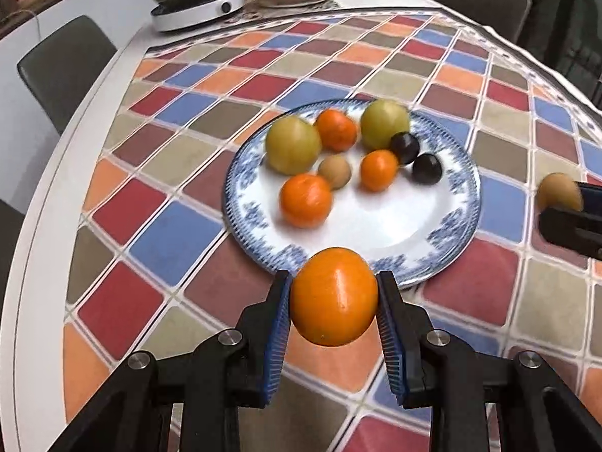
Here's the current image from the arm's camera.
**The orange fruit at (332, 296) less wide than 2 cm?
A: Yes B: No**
B: No

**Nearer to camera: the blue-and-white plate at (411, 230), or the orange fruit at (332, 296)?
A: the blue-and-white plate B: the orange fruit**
B: the orange fruit

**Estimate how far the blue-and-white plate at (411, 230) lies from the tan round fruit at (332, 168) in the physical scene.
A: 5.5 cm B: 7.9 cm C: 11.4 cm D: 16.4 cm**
B: 7.9 cm

